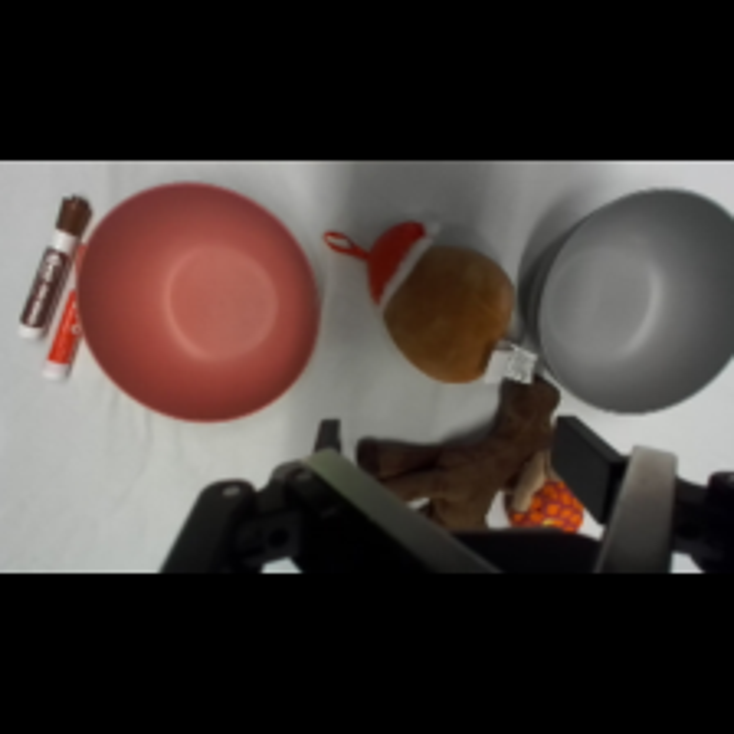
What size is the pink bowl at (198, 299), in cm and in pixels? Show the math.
Physical size: about 17.3 cm
Edge pixels: (117, 382), (277, 222)
Size in pixels = sqrt((277 - 117)^2 + (382 - 222)^2) = 226 px
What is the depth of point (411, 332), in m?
0.30
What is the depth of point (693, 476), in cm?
42.3
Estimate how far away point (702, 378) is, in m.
0.34
